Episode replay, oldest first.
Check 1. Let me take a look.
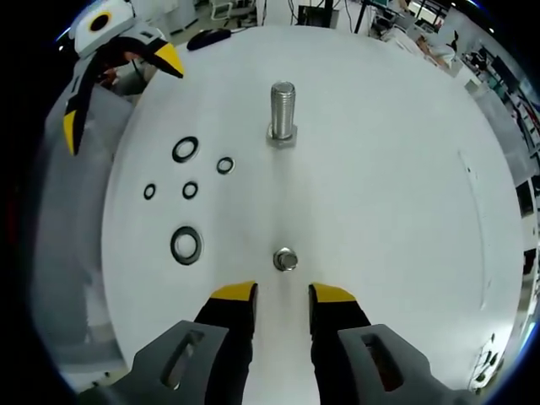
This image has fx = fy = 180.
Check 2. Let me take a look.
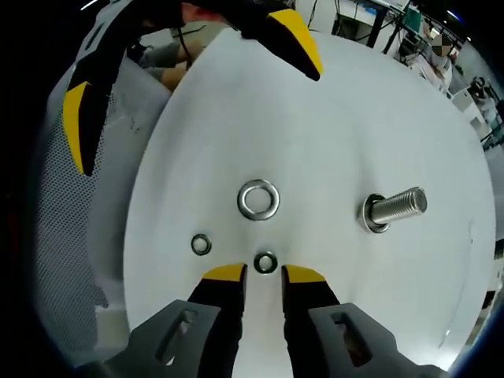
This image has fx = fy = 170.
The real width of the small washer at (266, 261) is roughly 1.9 cm.
